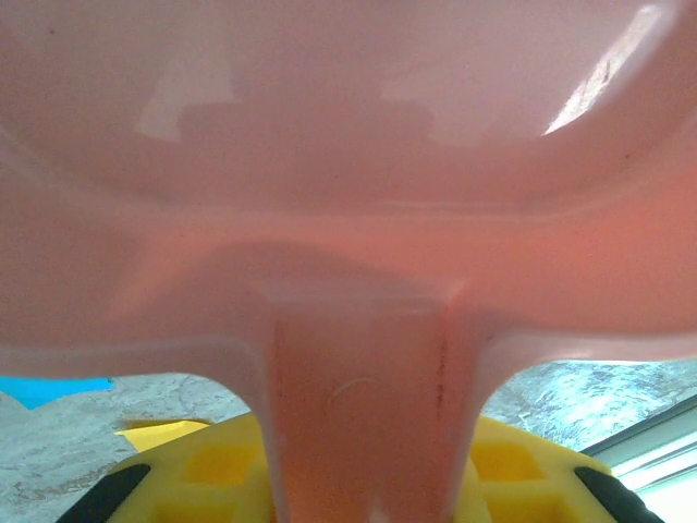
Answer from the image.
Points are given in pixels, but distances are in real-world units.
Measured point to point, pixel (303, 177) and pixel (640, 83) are 0.060 meters apart.
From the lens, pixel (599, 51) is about 0.071 meters away.
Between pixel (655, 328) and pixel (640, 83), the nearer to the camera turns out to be pixel (655, 328).
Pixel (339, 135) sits 0.074 meters from the camera.
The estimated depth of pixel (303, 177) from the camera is 0.075 meters.
